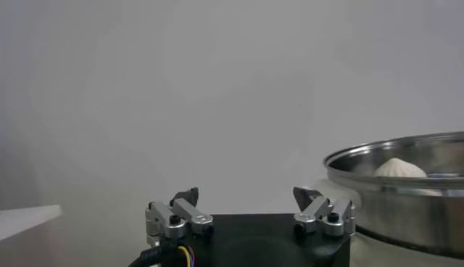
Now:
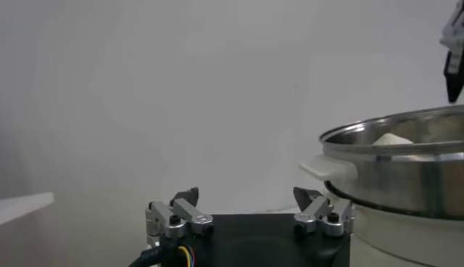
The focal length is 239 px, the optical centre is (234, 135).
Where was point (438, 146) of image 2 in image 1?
[445, 181]
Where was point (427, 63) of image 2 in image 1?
[435, 85]
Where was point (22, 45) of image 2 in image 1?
[39, 59]
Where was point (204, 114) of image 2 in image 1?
[210, 130]
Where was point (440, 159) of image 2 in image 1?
[447, 195]
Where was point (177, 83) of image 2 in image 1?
[184, 99]
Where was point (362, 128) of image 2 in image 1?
[368, 151]
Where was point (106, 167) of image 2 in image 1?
[112, 179]
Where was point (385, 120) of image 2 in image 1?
[391, 143]
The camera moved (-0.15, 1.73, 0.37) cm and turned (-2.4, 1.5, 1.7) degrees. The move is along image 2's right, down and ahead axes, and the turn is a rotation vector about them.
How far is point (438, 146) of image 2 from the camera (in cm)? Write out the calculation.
In image 1: (445, 181)
Lens distortion: small
Without the rotation = (445, 181) rotated by (2.4, -1.5, -1.7) degrees = (434, 164)
Shift in y = 164 - 146 = 18 px
Pixels from centre = 164 - 135 = 29 px
Depth = (focal length · move down - pixels from centre · move ahead) / shift = (239 · 1.73 - 29 · 0.37) / 18 = (413.47 - 10.73) / 18 = 402.74 / 18 = 22.4 cm
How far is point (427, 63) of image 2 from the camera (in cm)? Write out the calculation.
In image 1: (435, 85)
Lens distortion: small
Without the rotation = (435, 85) rotated by (2.4, -1.5, -1.7) degrees = (425, 70)
Shift in y = 70 - 63 = 7 px, too small to triangulate
Depth by eye ≈ 65.1 cm
